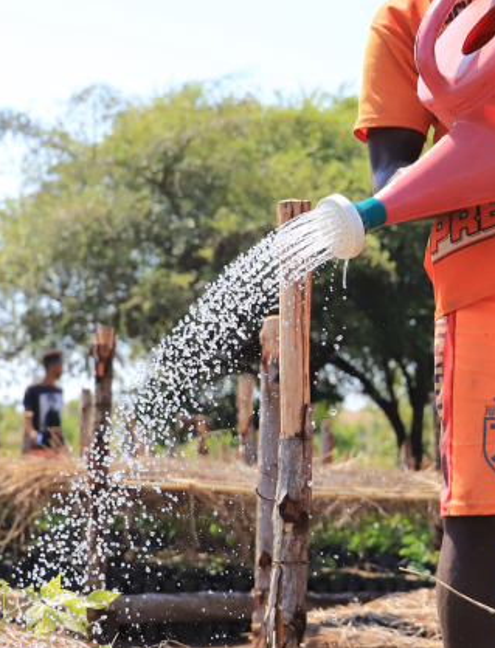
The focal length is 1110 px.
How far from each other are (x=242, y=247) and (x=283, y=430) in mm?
11303

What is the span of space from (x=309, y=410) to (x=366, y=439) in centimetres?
1978

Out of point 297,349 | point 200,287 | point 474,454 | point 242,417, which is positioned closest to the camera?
point 474,454

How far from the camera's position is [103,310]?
1520cm

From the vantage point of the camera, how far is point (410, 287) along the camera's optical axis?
15.1 m

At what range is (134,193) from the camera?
16.2m

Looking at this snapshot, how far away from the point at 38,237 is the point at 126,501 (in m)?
9.78

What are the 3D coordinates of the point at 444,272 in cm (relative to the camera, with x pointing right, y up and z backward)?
(43, 11, -240)

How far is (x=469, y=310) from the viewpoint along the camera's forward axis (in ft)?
7.68

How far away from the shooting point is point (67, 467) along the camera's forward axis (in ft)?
21.7

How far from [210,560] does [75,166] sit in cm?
1103

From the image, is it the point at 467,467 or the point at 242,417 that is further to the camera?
the point at 242,417

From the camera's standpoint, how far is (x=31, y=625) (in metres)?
3.25

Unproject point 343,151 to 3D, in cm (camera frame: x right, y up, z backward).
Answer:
(155, 279, -1776)

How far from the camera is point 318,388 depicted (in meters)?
16.5

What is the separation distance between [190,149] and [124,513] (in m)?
10.6

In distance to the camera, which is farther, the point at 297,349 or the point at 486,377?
the point at 297,349

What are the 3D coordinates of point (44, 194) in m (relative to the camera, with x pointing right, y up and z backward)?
(-3.12, 1.99, -17.03)

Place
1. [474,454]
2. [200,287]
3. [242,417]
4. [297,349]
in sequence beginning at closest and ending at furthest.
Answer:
[474,454]
[297,349]
[242,417]
[200,287]

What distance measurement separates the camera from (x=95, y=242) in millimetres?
15214

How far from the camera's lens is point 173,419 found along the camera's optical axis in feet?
24.6

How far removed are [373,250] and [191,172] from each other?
353 centimetres
